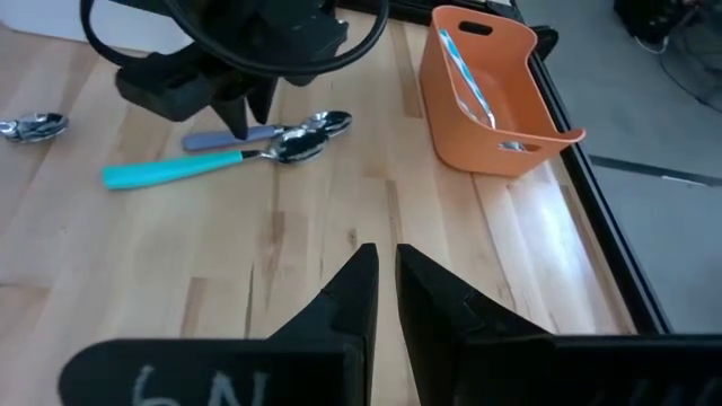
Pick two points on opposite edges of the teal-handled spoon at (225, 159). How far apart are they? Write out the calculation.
True span ≈ 19.3 cm
Edges: (104, 183), (327, 140)
Span in the image = √((327 − 104)² + (183 − 140)²) = 227 px
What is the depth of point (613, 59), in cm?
251.0
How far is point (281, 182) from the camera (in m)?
0.340
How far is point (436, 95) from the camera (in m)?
0.404
